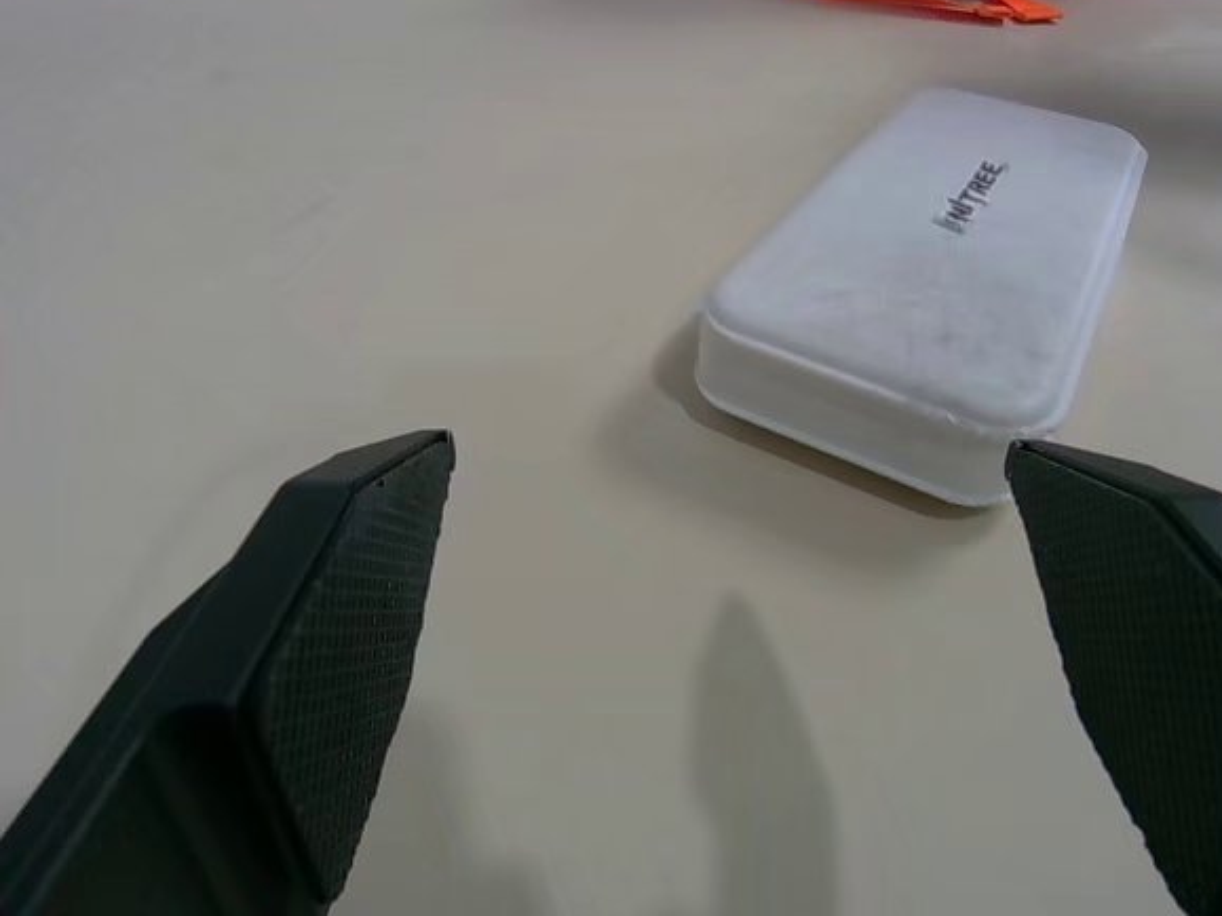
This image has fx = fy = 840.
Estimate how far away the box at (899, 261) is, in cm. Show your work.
Actual size ≈ 7.6 cm
Opposite edges: (787, 216), (1092, 339)
Size in pixels = √((1092 - 787)² + (339 - 216)²) = 329 px
Depth = focal length × actual size / size in pixels = 840 × 7.6 / 329 = 19.4 cm
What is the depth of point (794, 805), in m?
0.129
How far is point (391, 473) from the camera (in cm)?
8.2
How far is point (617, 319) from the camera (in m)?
0.216
